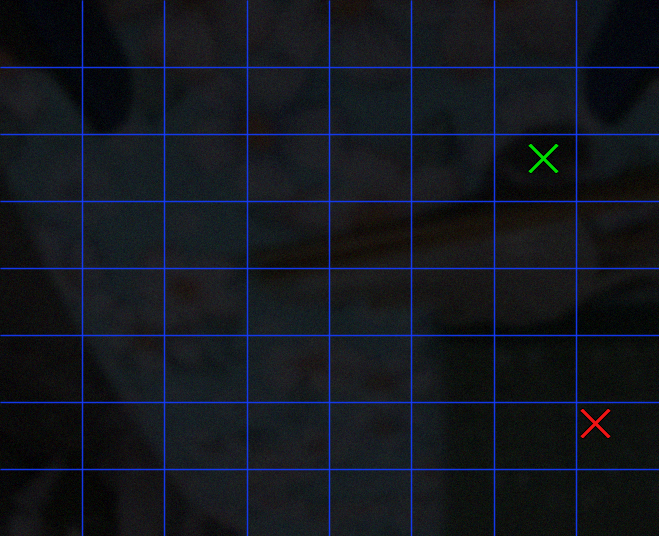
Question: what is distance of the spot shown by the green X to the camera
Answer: 220 millimetres

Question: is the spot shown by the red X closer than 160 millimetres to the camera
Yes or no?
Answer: No

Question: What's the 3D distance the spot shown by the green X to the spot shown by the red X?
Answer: 138 millimetres

